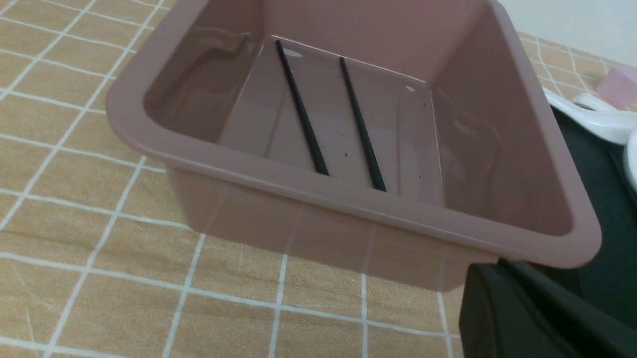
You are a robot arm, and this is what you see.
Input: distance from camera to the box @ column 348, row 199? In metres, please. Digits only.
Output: 0.182
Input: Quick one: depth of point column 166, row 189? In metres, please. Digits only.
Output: 0.270
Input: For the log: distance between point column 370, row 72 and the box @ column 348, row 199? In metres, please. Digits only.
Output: 0.278
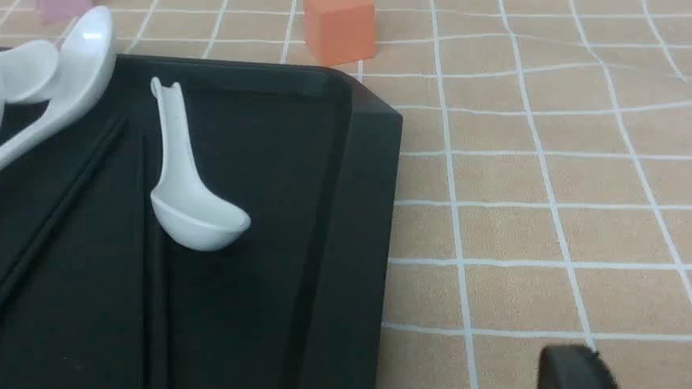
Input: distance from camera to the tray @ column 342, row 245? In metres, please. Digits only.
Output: 0.285
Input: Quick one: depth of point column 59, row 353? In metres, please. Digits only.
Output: 0.276
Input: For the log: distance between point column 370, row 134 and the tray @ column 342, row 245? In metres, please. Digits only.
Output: 0.079
